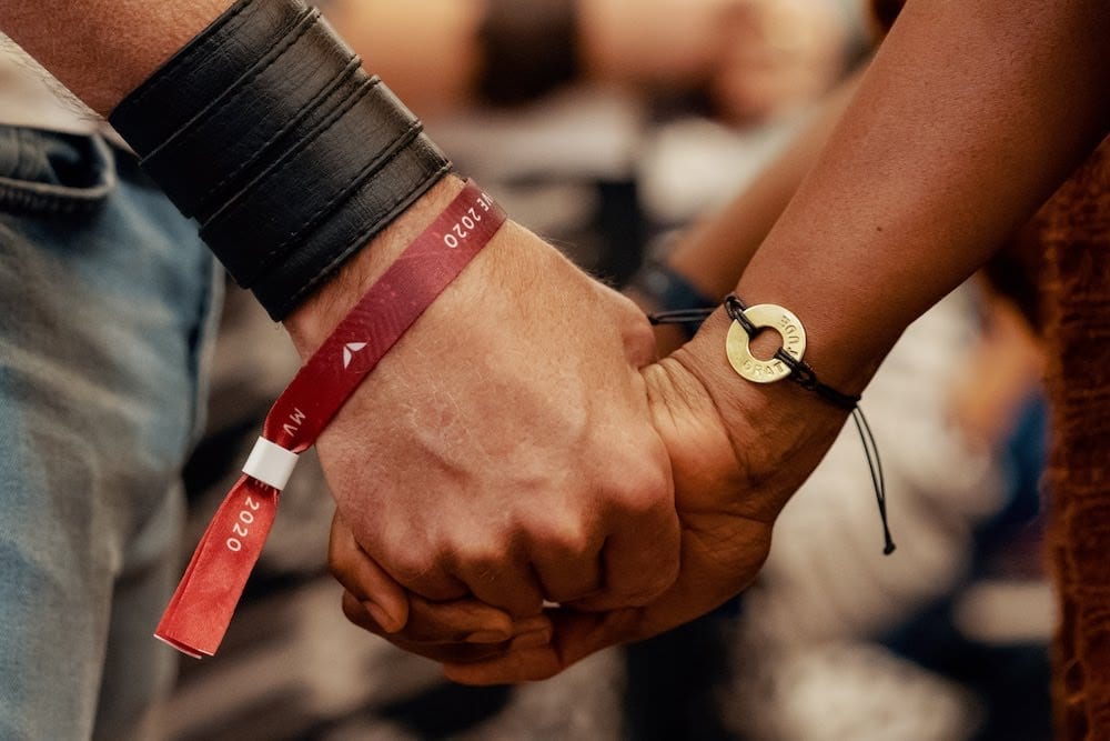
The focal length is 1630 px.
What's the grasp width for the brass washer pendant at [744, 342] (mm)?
approximately 21 millimetres

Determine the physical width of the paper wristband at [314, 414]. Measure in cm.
approximately 1.3 centimetres

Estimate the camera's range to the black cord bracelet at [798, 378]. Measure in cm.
approximately 42.0 centimetres

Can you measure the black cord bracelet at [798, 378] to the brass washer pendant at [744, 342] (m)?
approximately 0.017 metres

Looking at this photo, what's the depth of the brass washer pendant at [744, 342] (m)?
approximately 0.424 metres

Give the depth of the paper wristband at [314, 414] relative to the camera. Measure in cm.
approximately 40.4 centimetres

